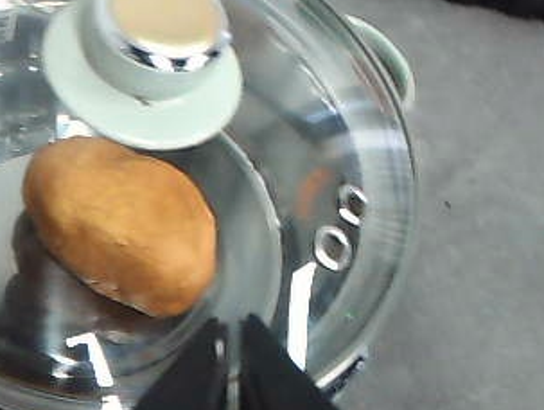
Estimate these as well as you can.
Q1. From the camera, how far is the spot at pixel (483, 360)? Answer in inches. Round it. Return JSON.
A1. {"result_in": 19}

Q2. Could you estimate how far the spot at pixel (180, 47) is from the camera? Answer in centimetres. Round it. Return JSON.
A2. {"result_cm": 26}

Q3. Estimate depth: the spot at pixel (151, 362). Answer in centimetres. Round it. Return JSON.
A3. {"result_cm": 37}

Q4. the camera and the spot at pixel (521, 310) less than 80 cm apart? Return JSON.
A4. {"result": true}

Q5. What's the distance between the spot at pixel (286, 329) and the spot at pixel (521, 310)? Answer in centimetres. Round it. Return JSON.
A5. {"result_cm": 20}

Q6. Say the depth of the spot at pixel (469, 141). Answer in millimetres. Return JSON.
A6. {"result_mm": 575}

